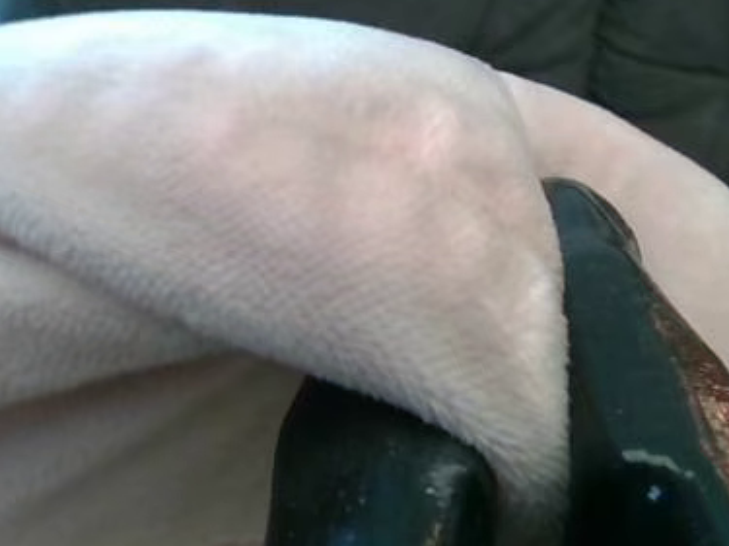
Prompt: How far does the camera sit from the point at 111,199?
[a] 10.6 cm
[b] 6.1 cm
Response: [b] 6.1 cm

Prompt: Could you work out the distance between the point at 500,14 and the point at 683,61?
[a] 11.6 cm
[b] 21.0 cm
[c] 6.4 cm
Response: [b] 21.0 cm

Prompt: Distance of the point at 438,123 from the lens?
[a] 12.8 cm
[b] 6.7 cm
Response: [b] 6.7 cm

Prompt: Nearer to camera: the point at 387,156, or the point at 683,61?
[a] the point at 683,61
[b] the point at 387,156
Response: [b] the point at 387,156

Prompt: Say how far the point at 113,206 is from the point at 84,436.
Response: 2.9 cm

